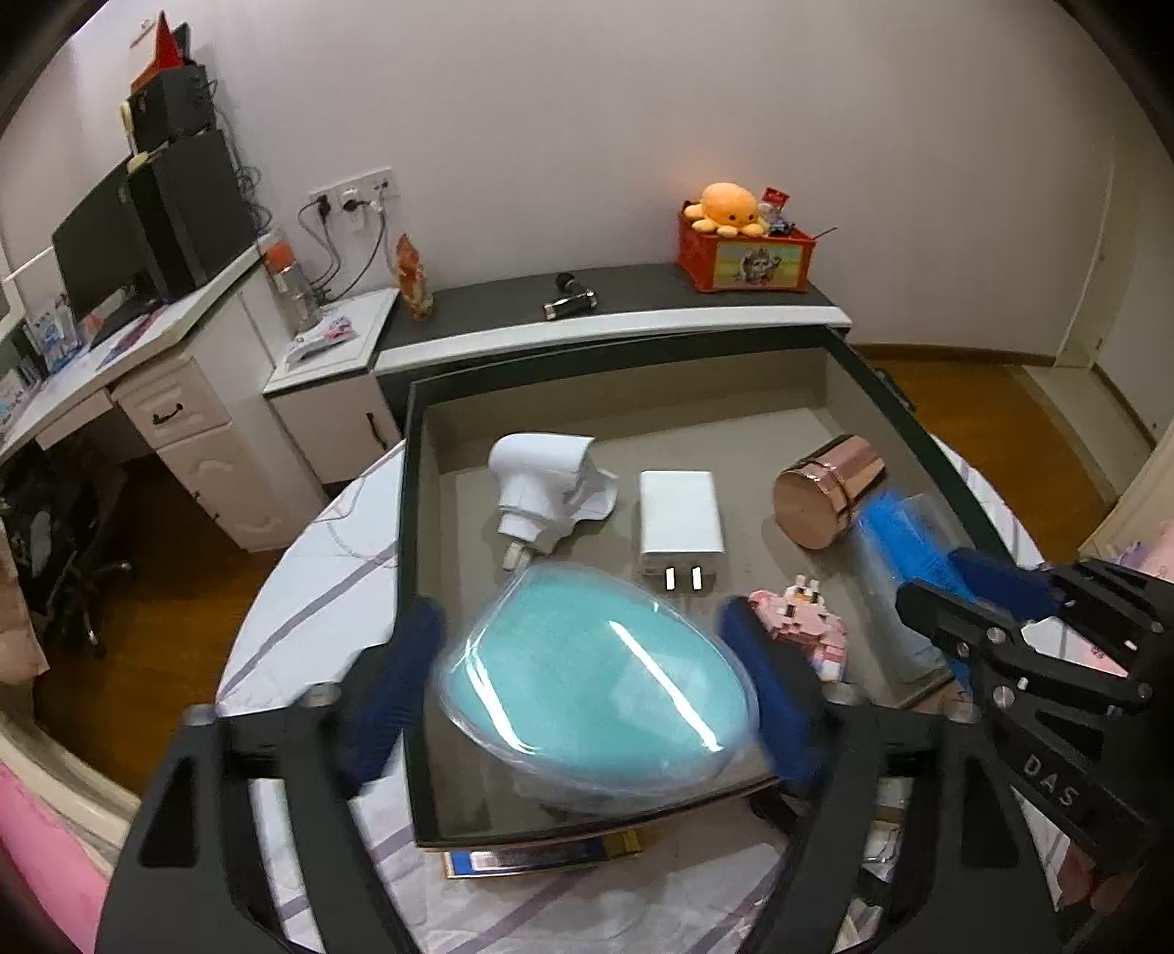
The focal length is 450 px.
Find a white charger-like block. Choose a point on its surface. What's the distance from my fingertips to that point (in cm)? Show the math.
Where the fingertips would meet: pixel (575, 601), depth ~ 13.1 cm
White charger-like block: pixel (682, 541), depth ~ 20.3 cm
Ahead = object depth - fingertip depth = 20.3 - 13.1 = 7.2 cm
Right of the fingertips ~ 4.9 cm
Down from the fingertips ~ -0.8 cm
Total distance = sqrt(ahead**2 + right**2 + down**2) = sqrt(7.2**2 + 4.9**2 + (-0.8)**2) = 8.7 cm
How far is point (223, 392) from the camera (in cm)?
72.5
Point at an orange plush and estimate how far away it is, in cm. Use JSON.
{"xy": [727, 210], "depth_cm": 88.7}
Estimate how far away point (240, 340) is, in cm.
78.2
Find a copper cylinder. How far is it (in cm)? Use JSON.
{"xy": [817, 494], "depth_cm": 19.7}
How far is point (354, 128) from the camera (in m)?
0.752
